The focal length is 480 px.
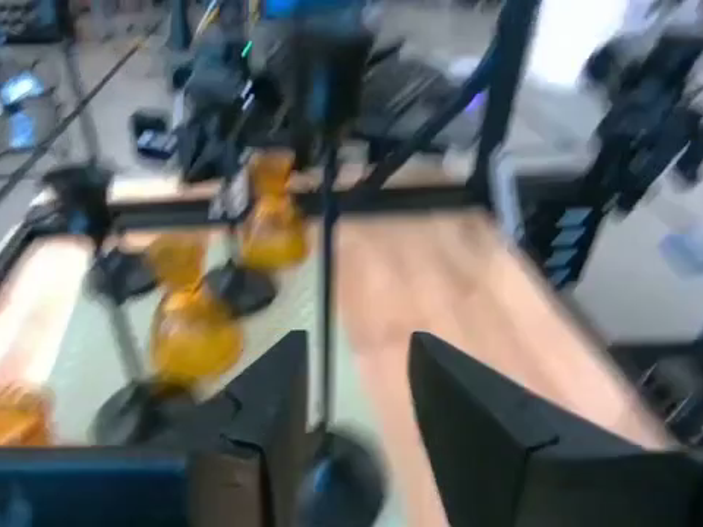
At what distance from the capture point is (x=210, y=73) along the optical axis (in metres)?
0.521

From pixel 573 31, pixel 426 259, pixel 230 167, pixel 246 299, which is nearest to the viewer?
pixel 246 299

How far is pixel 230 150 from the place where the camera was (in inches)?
20.50

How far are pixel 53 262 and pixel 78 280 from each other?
0.230 feet

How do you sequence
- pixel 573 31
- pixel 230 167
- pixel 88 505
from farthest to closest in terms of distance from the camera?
pixel 573 31, pixel 230 167, pixel 88 505

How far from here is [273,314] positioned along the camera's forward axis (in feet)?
1.272

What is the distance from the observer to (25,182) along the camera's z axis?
2.606 m

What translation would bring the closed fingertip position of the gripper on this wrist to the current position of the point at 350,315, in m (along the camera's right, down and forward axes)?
(-0.004, 0.044, 0.478)

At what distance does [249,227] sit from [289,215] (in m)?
0.038

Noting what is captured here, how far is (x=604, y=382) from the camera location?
51.6 cm

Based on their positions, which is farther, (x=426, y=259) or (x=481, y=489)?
(x=426, y=259)

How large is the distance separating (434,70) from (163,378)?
99.5 centimetres

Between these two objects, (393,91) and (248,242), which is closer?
(248,242)

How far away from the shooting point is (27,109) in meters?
2.807

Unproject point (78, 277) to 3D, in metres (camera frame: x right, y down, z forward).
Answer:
(-0.378, 0.019, 0.626)

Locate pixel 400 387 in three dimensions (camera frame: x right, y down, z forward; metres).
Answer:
(0.050, 0.130, 0.500)

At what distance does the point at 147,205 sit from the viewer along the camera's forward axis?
762 mm

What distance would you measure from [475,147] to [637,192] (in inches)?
9.71

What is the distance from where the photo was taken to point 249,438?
0.194ft

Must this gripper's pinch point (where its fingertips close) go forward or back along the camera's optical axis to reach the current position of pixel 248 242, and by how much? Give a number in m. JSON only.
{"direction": "forward", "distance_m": 0.324}

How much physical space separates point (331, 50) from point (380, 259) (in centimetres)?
53.9

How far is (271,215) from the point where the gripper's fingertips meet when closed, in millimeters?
339

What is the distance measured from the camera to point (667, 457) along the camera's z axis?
4.0cm

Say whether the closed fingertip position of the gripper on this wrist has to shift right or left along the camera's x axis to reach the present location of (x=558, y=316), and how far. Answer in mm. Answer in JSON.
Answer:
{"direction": "right", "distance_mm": 251}

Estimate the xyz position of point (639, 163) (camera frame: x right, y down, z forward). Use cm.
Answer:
(39.5, -13.8, 68.0)

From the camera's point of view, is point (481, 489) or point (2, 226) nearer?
point (481, 489)

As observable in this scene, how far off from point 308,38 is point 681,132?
25.53 inches
